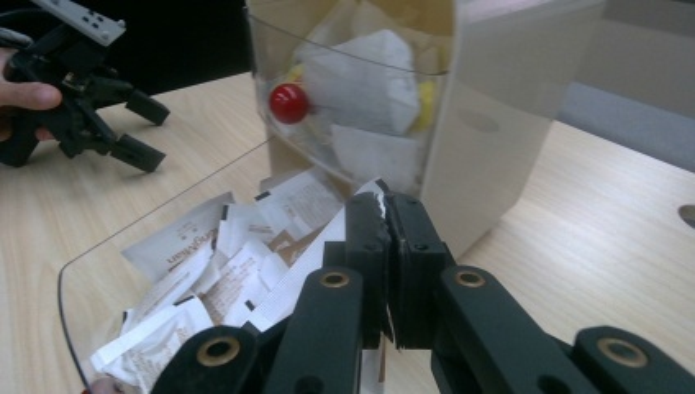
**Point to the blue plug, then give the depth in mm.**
I don't see the blue plug anywhere in the frame.

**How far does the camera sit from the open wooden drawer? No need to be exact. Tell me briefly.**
This photo doesn't show any open wooden drawer.

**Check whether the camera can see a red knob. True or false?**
true

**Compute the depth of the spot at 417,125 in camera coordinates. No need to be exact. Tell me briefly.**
Its depth is about 133 mm.

